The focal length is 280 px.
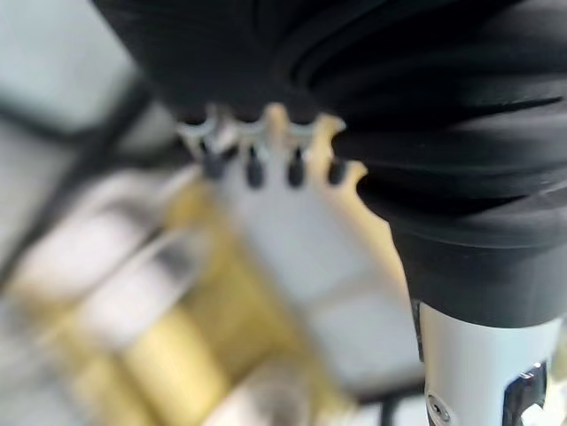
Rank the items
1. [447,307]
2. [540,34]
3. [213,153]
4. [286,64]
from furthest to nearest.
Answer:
[213,153]
[447,307]
[286,64]
[540,34]

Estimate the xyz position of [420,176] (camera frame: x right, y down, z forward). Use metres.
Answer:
(0.035, -0.014, 0.075)

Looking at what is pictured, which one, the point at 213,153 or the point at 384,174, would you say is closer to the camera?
the point at 384,174

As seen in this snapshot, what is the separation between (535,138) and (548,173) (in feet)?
0.053

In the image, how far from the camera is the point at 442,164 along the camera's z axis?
0.064 metres

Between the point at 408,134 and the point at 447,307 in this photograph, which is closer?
the point at 408,134

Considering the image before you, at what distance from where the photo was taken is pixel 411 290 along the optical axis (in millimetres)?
110

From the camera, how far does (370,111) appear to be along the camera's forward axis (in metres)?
0.070

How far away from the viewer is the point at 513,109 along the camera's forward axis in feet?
0.189

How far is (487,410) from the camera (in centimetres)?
12.1

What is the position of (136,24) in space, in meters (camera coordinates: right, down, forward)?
(-0.040, -0.053, 0.072)

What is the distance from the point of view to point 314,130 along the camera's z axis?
13.7 cm

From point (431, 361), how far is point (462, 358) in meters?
0.015

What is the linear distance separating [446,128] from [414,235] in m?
0.039

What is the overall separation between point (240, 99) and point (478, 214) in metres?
0.080

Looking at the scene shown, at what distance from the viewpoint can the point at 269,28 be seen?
2.56 inches

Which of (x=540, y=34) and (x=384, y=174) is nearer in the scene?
(x=540, y=34)

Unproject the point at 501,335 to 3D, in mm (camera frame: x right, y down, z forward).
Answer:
(73, 37, 96)

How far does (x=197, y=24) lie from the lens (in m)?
0.069

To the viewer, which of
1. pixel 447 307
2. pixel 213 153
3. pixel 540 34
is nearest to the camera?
pixel 540 34

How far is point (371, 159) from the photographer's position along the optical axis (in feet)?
0.248

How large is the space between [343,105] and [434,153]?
2.6cm
